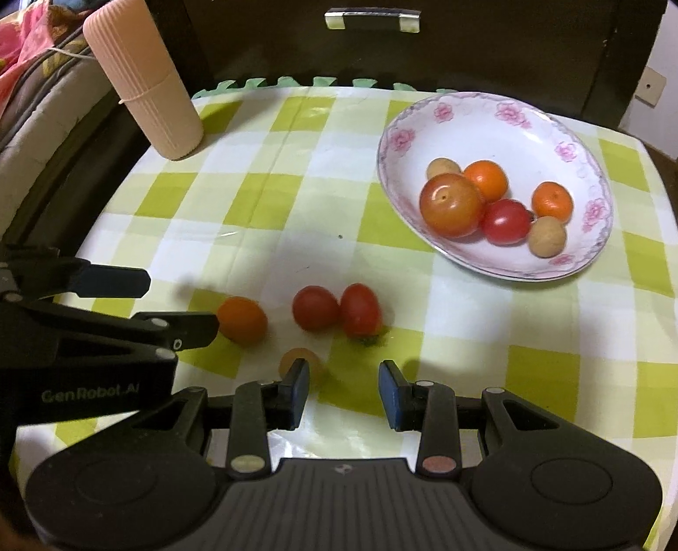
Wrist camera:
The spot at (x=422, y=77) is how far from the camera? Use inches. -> Close to 11.4in.
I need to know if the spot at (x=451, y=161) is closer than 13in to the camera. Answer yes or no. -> Yes
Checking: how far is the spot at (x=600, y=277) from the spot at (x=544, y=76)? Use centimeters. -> That's roughly 20.2cm.
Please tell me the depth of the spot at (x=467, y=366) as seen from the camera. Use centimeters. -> Roughly 18.1cm.
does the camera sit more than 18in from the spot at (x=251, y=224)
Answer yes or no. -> No
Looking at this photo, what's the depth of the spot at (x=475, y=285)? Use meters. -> Estimated at 0.202m.
